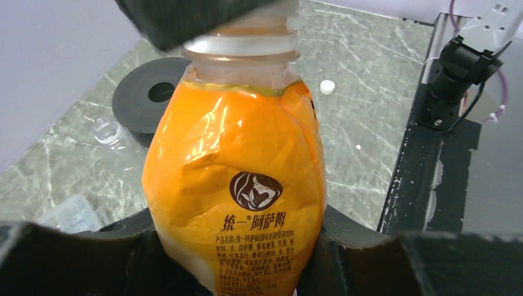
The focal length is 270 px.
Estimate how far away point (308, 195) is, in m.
0.068
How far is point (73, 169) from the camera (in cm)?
53.4
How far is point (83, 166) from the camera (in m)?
0.535
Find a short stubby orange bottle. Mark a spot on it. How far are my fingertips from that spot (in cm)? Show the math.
Where the fingertips would meet: at (249, 181), depth ≈ 14.9 cm
Short stubby orange bottle: at (233, 179), depth ≈ 6.1 cm
Forward = object depth − fingertip depth = 6.1 − 14.9 = -8.8 cm
Right of the fingertips ≈ 0.0 cm
Down from the fingertips ≈ -1.1 cm
Total distance = √(forward² + right² + down²) = √((-8.8)² + 0.0² + (-1.1)²) = 8.9 cm
